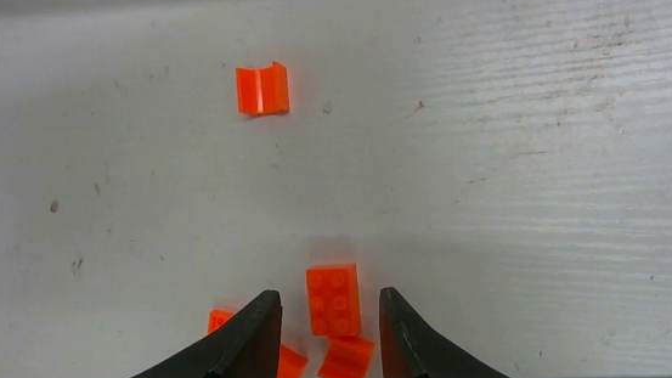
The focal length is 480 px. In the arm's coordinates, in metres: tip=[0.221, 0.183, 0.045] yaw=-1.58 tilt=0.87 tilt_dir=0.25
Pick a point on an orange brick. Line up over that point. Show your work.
Orange brick: at (332, 285)
Spot straight below the gripper: (345, 291)
Gap right in the picture ≈ -0.005 m
Gap up in the picture ≈ 0.002 m
Picture right, in the arm's axes = (cos(yaw), sin(yaw)) = (cos(-1.58), sin(-1.58)) = (-0.009, -1.000)
Picture up, in the arm's axes = (-sin(yaw), cos(yaw)) = (1.000, -0.009)
Move = gap right × picture right + gap up × picture up = -0.005 × (-0.009, -1.000) + 0.002 × (1.000, -0.009) = (0.002, 0.005) m
Target = tip + move = (0.221, 0.183) + (0.002, 0.005) = (0.223, 0.188) m
Distance to move = √(0.002² + 0.005²) = 0.005 m
Lined up already (within 0.02 m)? 0.005 < 0.02, so yes
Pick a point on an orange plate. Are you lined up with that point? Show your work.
Orange plate: at (350, 354)
Spot straight below the gripper: (345, 291)
Gap right in the picture ≈ 0.000 m
Gap up in the picture ≈ -0.023 m
Picture right, in the arm's axes = (cos(yaw), sin(yaw)) = (cos(-1.58), sin(-1.58)) = (-0.009, -1.000)
Picture up, in the arm's axes = (-sin(yaw), cos(yaw)) = (1.000, -0.009)
Move = gap right × picture right + gap up × picture up = 0.000 × (-0.009, -1.000) + (-0.023) × (1.000, -0.009) = (-0.023, 0.000) m
Target = tip + move = (0.221, 0.183) + (-0.023, 0.000) = (0.198, 0.183) m
Distance to move = √((-0.023)² + 0.000²) = 0.023 m
Lined up (within 0.02 m)? 0.023 ≥ 0.02, so no
